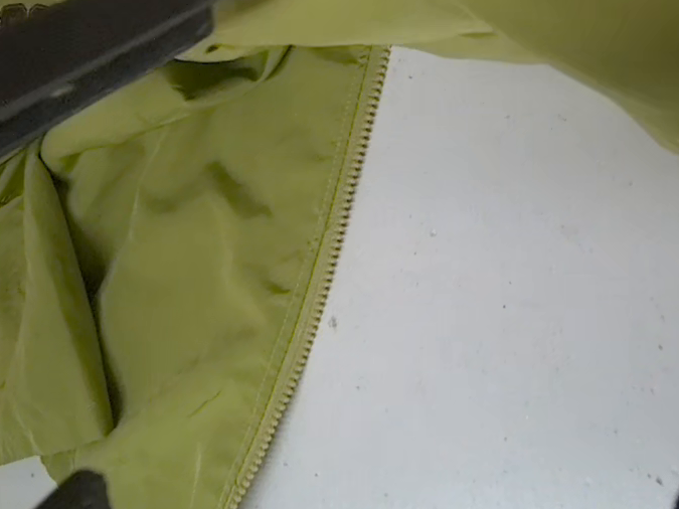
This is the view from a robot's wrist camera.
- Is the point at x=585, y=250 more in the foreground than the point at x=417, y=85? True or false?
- true
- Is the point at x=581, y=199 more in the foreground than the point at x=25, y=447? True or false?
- true
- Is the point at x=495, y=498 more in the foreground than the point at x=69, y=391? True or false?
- true
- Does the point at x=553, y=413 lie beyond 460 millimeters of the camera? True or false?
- false
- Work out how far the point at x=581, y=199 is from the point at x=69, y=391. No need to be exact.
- In the real scene, the point at x=581, y=199 and the point at x=69, y=391 are separated by 313 millimeters, point to point.
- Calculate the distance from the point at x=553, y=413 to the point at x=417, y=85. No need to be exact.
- Straight-line distance, the point at x=553, y=413 to the point at x=417, y=85: 132 millimeters.
